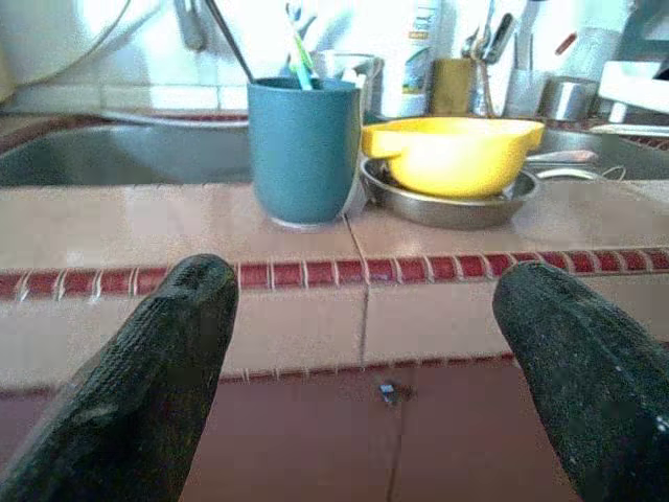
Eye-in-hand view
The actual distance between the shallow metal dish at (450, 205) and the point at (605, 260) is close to 11.0cm.
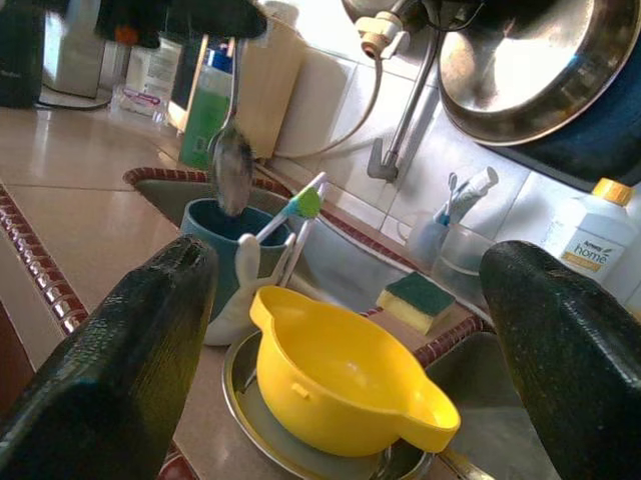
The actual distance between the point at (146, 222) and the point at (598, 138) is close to 56.1cm.
